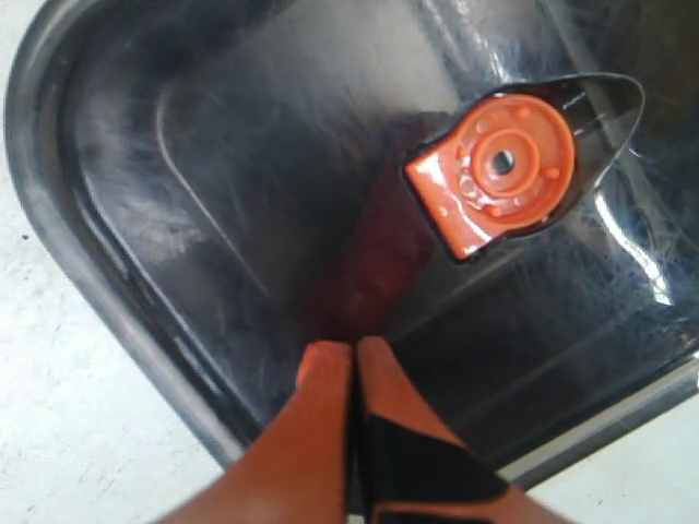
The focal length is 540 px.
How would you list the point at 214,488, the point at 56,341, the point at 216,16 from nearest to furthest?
the point at 214,488 → the point at 216,16 → the point at 56,341

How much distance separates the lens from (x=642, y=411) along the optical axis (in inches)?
5.63

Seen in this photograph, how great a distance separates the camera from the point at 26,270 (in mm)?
181

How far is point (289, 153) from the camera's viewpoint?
174 millimetres

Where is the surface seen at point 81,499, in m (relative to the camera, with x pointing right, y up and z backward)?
(-0.100, -0.098, -0.204)

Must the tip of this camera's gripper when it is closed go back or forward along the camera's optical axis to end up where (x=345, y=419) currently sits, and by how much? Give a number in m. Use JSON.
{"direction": "back", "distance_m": 0.033}

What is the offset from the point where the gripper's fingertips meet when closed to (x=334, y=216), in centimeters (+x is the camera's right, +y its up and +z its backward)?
(-0.6, 3.9, -5.9)

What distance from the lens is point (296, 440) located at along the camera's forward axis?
0.254 feet

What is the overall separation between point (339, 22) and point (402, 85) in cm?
2.8

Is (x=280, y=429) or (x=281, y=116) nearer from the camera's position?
(x=280, y=429)

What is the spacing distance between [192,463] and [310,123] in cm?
13.6

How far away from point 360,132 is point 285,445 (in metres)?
0.117

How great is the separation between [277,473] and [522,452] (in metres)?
0.100

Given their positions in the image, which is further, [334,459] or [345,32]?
[345,32]

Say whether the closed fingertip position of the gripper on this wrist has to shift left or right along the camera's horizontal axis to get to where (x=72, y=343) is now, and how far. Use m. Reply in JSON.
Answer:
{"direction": "left", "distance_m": 0.097}

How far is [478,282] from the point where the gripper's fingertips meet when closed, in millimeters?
75

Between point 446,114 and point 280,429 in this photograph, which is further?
point 446,114

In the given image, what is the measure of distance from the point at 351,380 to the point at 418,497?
0.036m

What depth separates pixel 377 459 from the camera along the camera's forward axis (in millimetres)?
73

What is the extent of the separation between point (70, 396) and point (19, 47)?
0.118 meters

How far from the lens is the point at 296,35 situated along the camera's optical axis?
0.168m

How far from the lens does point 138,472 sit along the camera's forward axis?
20.5 cm

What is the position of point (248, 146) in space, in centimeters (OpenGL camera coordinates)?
(-3.2, 2.9, -17.3)

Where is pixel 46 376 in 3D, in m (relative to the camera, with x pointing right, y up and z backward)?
(-0.105, -0.049, -0.190)

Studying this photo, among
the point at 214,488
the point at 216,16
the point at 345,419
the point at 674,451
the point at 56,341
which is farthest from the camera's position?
the point at 674,451

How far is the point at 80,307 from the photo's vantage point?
186 millimetres

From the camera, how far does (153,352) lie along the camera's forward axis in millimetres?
129
